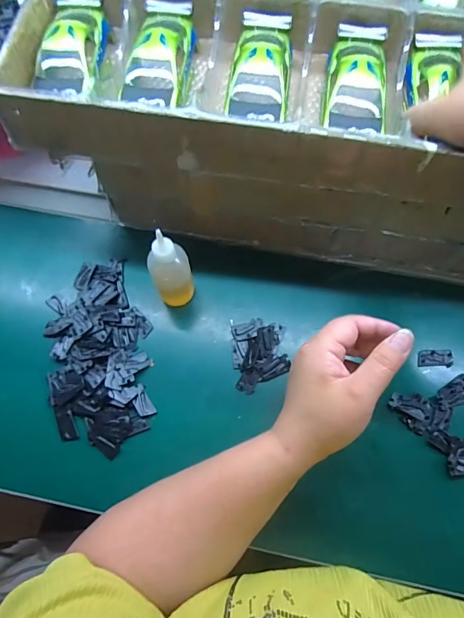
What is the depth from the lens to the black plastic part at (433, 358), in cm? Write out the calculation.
Opposite edges: (417, 358), (453, 358)
Real size across the view ≈ 3.8 cm
Apparent size = 453 − 417 = 36 px
Focal length ≈ 390 px
Distance = focal length × real size ÷ apparent size = 390 × 3.8 ÷ 36 = 41.2 cm
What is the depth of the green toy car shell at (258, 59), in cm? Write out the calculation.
Opposite edges: (265, 13), (252, 120)
Real size across the view ≈ 9.3 cm
Apparent size = √((265 − 252)² + (120 − 13)²) = 108 px
Distance = focal length × real size ÷ apparent size = 390 × 9.3 ÷ 108 = 33.6 cm
